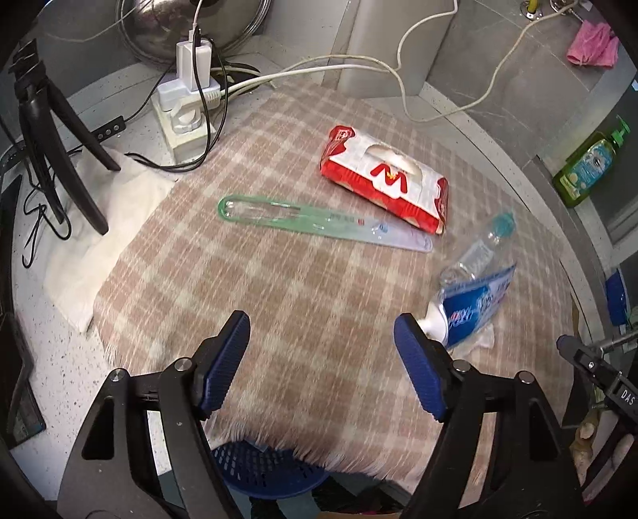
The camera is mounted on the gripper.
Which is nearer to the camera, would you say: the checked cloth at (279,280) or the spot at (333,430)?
The spot at (333,430).

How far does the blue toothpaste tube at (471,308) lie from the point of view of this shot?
18.1 centimeters.

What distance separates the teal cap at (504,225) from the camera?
27.4 centimeters.

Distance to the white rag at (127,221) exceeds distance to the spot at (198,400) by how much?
12.5 centimeters.

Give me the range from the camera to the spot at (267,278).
19.4 centimeters.

